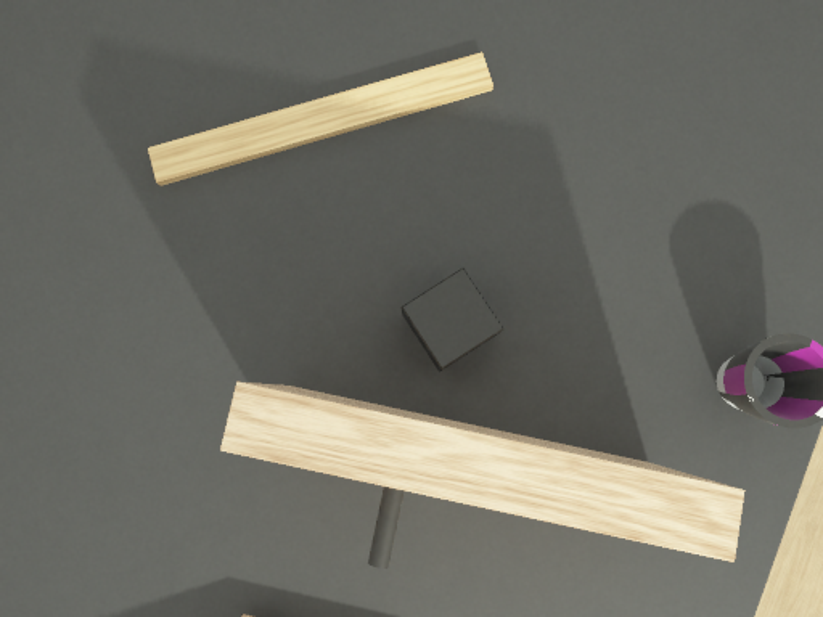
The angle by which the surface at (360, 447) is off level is 0 deg.
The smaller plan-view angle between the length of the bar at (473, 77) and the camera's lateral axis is 17 deg.
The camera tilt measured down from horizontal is 83 deg.
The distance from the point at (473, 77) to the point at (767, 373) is 0.252 meters.
